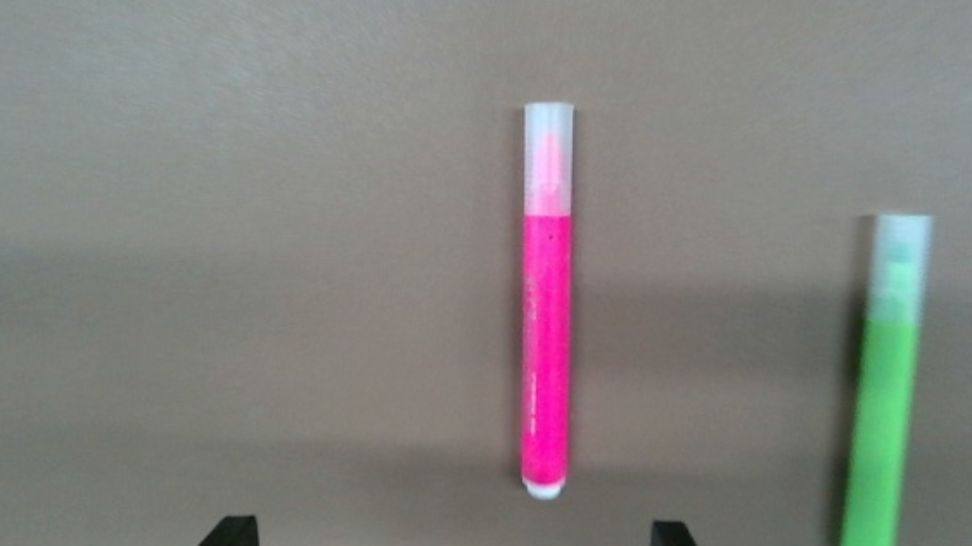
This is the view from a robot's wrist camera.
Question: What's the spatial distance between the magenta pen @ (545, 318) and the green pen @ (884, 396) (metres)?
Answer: 0.117

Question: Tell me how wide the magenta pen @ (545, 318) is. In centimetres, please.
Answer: 1.6

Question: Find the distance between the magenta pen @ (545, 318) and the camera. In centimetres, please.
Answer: 21.9

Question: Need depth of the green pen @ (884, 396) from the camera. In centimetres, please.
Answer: 22.3

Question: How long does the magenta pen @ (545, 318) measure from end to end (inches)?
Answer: 5.2

